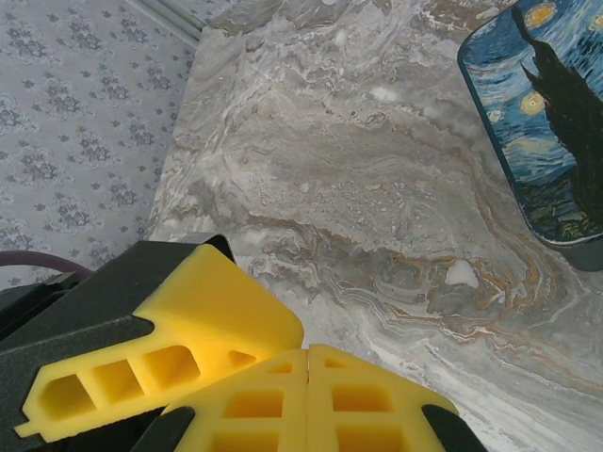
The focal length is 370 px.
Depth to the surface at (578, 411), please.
Around 18.6 cm
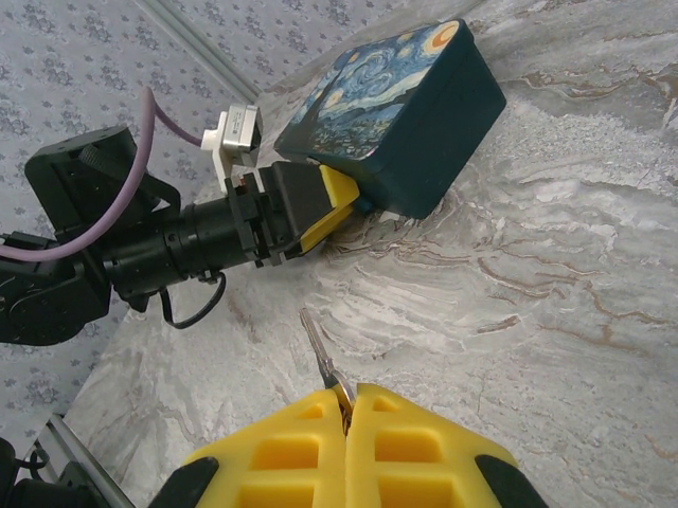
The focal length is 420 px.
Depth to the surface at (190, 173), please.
Around 84.5 cm
